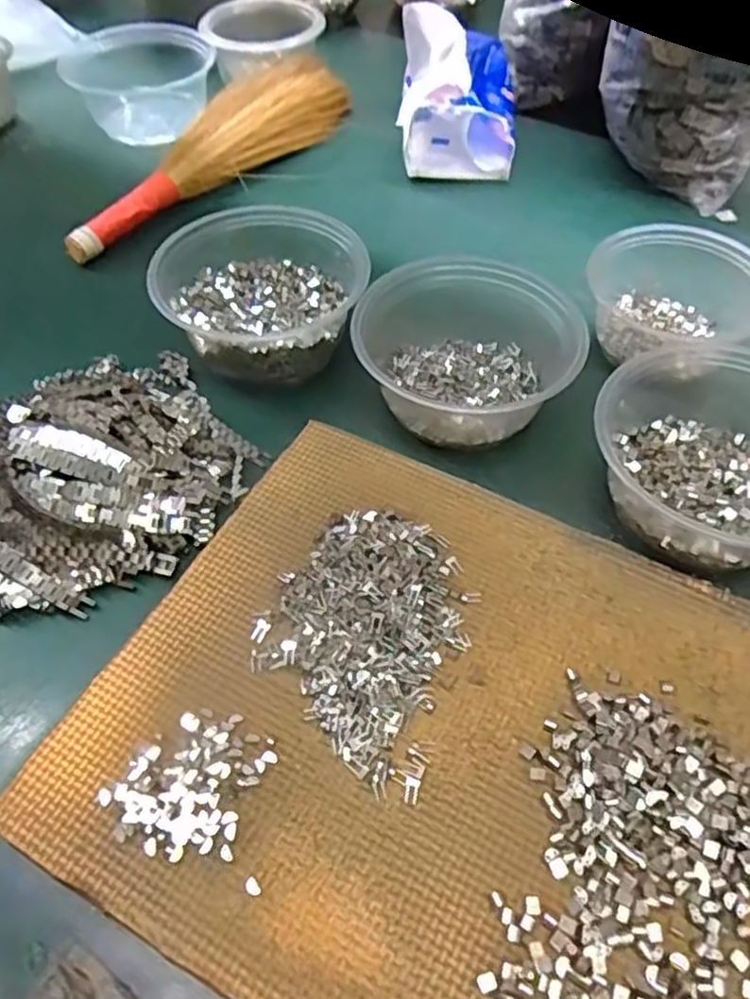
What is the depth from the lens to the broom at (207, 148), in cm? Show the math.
Opposite edges: (65, 239), (347, 91)
Physical size across the view ≈ 27.3 cm
Apparent size = √((347 - 65)² + (239 - 91)²) = 318 px
Focal length ≈ 720 px
Distance = focal length × physical size / apparent size = 720 × 27.3 / 318 = 61.8 cm
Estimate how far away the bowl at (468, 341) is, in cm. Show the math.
Opposite edges: (352, 347), (589, 347)
Physical size across the view ≈ 14.5 cm
Apparent size = 589 - 352 = 237 px
Distance = focal length × physical size / apparent size = 720 × 14.5 / 237 = 44.1 cm
